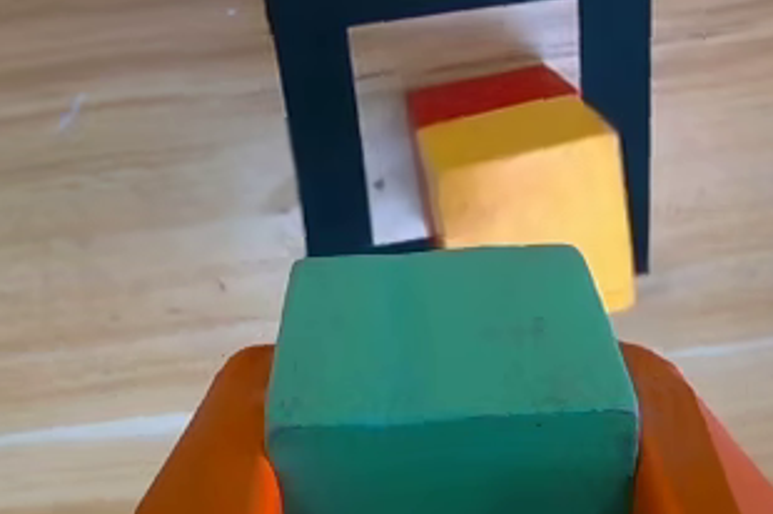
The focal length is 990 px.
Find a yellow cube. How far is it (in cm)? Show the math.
Position in the image: (524, 173)
Endpoints: (436, 229), (625, 197)
Apparent size = √((625 - 436)² + (229 - 197)²) = 192 px
Real size ≈ 4.0 cm
Depth = focal length · real size / apparent size = 990 · 4.0 / 192 = 20.6 cm
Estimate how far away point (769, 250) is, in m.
0.297
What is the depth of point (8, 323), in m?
0.292
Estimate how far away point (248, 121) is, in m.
0.272
